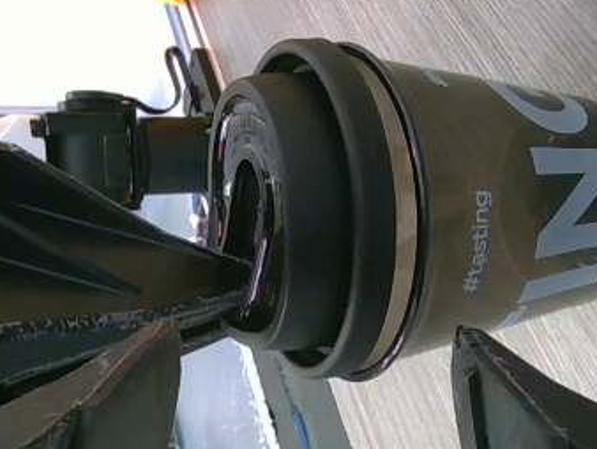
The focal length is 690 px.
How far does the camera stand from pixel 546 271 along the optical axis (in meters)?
0.176

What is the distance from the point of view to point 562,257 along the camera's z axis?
0.177m

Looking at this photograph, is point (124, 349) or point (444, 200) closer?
point (124, 349)

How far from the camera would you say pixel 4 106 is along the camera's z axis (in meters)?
0.853

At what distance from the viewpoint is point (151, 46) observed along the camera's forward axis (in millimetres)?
801

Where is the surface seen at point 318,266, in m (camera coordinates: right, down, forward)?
(0.004, 0.009, 0.150)

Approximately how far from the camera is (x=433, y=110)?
0.158 metres

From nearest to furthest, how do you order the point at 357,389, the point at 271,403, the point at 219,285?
the point at 219,285
the point at 357,389
the point at 271,403

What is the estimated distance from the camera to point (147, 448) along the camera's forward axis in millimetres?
121

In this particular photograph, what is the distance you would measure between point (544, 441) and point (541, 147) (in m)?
0.105

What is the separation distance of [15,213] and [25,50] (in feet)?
2.297

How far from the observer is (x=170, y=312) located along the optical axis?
0.175 meters

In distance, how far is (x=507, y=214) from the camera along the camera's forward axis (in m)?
0.163

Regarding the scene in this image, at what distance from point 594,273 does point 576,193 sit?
0.091 ft

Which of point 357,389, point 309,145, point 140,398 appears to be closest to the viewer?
point 140,398

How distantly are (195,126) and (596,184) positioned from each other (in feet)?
1.341

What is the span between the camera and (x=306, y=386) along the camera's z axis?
0.451m

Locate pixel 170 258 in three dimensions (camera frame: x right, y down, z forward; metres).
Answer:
(-0.034, 0.010, 0.188)

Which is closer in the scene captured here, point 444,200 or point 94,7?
point 444,200

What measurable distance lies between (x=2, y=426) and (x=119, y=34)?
0.809 meters

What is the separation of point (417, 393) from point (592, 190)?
0.175 metres

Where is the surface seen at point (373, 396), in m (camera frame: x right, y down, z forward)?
(0.040, 0.093, 0.367)

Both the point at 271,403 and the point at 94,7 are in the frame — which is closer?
the point at 271,403
